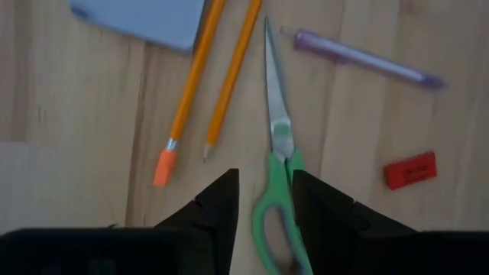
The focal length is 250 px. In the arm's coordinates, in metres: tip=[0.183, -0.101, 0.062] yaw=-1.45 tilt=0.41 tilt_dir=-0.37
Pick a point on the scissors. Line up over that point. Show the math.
Scissors: pixel (286, 161)
Where the gripper would land: (240, 167)
Error right in the picture ≈ 0.034 m
Error up in the picture ≈ 0.004 m
Picture right, in the arm's axes = (cos(yaw), sin(yaw)) = (cos(-1.45), sin(-1.45)) = (0.121, -0.993)
Picture up, in the arm's axes = (-sin(yaw), cos(yaw)) = (0.993, 0.121)
Move = error right · picture right + error up · picture up = 0.034 · (0.121, -0.993) + 0.004 · (0.993, 0.121) = (0.008, -0.033) m
Target = tip + move = (0.183, -0.101) + (0.008, -0.033) = (0.191, -0.134) m
Distance to move = √(0.008² + (-0.033)²) = 0.034 m
Lined up before moving (within 0.02 m)? 0.034 ≥ 0.02, so no
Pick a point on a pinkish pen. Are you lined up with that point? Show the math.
Pinkish pen: pixel (309, 42)
Where the gripper would land: (240, 167)
Error right in the picture ≈ 0.051 m
Error up in the picture ≈ 0.093 m
Picture right, in the arm's axes = (cos(yaw), sin(yaw)) = (cos(-1.45), sin(-1.45)) = (0.121, -0.993)
Picture up, in the arm's axes = (-sin(yaw), cos(yaw)) = (0.993, 0.121)
Move = error right · picture right + error up · picture up = 0.051 · (0.121, -0.993) + 0.093 · (0.993, 0.121) = (0.099, -0.039) m
Target = tip + move = (0.183, -0.101) + (0.099, -0.039) = (0.282, -0.140) m
Distance to move = √(0.099² + (-0.039)²) = 0.106 m
Lined up (within 0.02 m)? 0.106 ≥ 0.02, so no
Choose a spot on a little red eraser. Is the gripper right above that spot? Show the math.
Little red eraser: pixel (411, 171)
Where the gripper would land: (240, 167)
Error right in the picture ≈ 0.142 m
Error up in the picture ≈ -0.006 m
Picture right, in the arm's axes = (cos(yaw), sin(yaw)) = (cos(-1.45), sin(-1.45)) = (0.121, -0.993)
Picture up, in the arm's axes = (-sin(yaw), cos(yaw)) = (0.993, 0.121)
Move = error right · picture right + error up · picture up = 0.142 · (0.121, -0.993) + (-0.006) · (0.993, 0.121) = (0.011, -0.142) m
Target = tip + move = (0.183, -0.101) + (0.011, -0.142) = (0.194, -0.243) m
Distance to move = √(0.011² + (-0.142)²) = 0.142 m
Lined up (within 0.02 m)? 0.142 ≥ 0.02, so no
